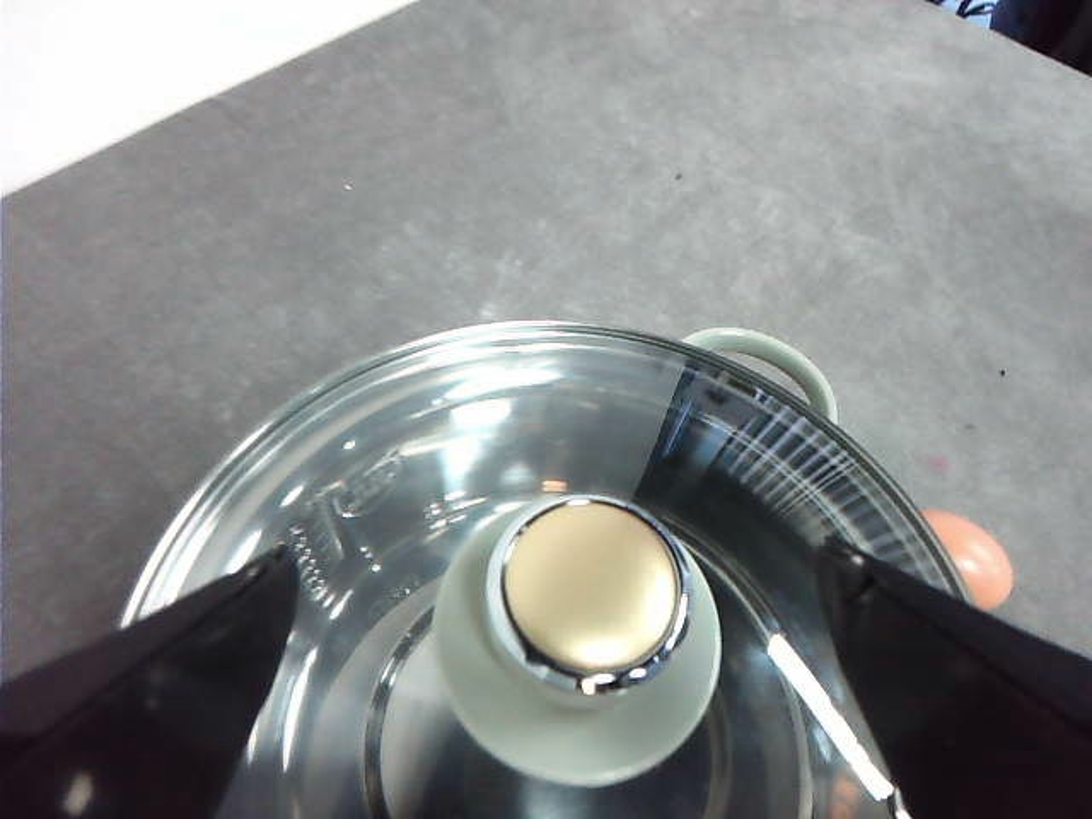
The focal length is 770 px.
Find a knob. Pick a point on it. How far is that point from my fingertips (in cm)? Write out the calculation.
Where the fingertips would meet: at (558, 567), depth: about 13.3 cm
Knob: at (586, 611), depth: about 16.8 cm
Forward = object depth - fingertip depth = 16.8 - 13.3 = 3.5 cm
Right of the fingertips: about 0.6 cm
Down from the fingertips: about 1.7 cm
Straight-line distance = sqrt(forward^2 + right^2 + down^2) = sqrt(3.5^2 + 0.6^2 + 1.7^2) = 3.9 cm
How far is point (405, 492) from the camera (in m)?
0.270
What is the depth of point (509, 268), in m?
0.487
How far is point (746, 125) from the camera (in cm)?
59.0
